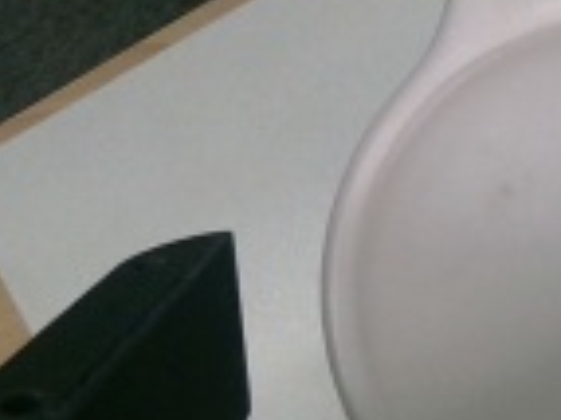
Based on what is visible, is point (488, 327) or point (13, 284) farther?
point (13, 284)

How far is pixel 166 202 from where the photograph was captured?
277 millimetres

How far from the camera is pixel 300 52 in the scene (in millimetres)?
282

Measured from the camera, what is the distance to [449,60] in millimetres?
115

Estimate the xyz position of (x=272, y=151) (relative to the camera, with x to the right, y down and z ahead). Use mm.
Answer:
(-1, -18, 274)

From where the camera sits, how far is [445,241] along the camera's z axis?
110 mm

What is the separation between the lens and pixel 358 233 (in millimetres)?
113

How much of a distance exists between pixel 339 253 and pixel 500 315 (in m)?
0.023

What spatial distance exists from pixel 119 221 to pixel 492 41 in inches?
7.18

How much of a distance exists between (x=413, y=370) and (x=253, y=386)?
0.503 ft

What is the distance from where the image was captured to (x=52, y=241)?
0.280m

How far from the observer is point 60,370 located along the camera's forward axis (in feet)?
0.246

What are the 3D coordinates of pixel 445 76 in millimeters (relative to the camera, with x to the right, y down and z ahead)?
(22, -18, 114)

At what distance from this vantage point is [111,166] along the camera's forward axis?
0.284 meters

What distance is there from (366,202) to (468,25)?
1.14 inches

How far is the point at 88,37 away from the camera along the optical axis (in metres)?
1.238

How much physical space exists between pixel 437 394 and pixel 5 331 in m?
0.452

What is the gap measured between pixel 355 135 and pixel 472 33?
0.154m

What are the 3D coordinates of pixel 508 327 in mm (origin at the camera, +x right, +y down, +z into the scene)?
(29, 15, 106)
